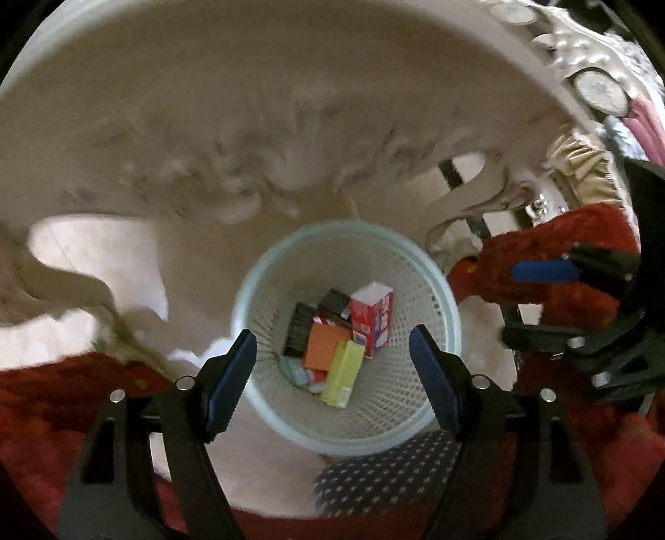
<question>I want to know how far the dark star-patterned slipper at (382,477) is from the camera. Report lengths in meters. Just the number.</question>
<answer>0.219</answer>
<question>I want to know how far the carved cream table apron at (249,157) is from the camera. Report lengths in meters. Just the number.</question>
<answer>0.154</answer>
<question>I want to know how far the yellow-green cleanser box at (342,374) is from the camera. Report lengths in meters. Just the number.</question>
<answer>0.334</answer>
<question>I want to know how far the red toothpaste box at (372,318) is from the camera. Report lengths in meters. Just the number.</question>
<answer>0.342</answer>
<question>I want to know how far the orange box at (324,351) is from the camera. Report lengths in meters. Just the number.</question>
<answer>0.351</answer>
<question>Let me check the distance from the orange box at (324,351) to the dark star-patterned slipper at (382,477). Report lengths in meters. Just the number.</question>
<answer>0.194</answer>
